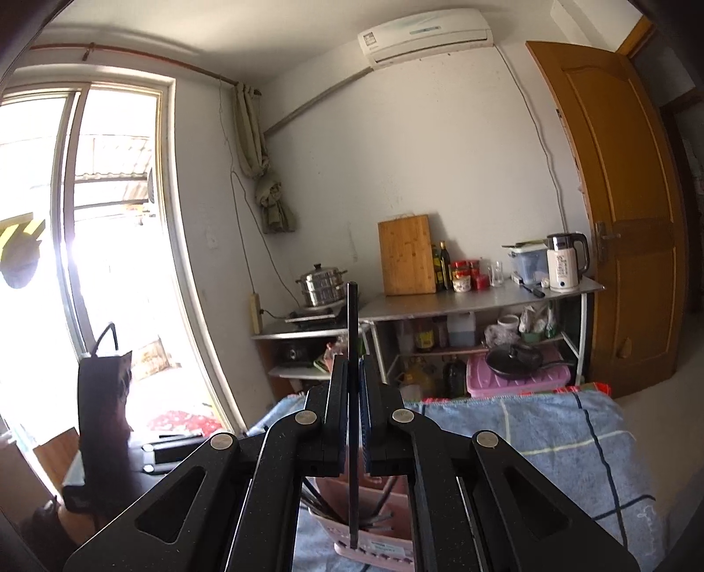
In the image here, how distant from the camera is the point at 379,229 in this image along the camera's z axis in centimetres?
156.1

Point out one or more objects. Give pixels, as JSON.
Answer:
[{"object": "long black chopstick", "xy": [352, 316]}, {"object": "basket", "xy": [374, 549]}, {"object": "window", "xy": [88, 247]}]

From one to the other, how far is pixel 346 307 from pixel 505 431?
1.08 m

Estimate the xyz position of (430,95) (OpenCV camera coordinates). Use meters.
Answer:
(0.483, -1.198, 1.240)

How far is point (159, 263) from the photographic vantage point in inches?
105.22

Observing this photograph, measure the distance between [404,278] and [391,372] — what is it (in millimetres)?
526

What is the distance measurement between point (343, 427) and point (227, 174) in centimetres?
171.2

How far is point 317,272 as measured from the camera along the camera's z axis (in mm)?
1445

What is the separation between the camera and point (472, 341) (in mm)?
1360

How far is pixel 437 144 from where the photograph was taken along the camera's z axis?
1.32 meters

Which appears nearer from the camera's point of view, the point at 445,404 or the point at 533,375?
the point at 445,404

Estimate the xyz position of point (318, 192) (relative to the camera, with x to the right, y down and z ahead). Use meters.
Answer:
(-0.208, -0.672, 1.673)

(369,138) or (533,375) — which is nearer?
(533,375)

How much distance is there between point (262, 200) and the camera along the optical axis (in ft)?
5.36

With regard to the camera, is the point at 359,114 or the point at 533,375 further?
the point at 359,114

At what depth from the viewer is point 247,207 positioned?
5.097 feet

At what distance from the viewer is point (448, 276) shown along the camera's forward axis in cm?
142.7

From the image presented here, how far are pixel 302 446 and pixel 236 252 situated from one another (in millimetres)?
1567
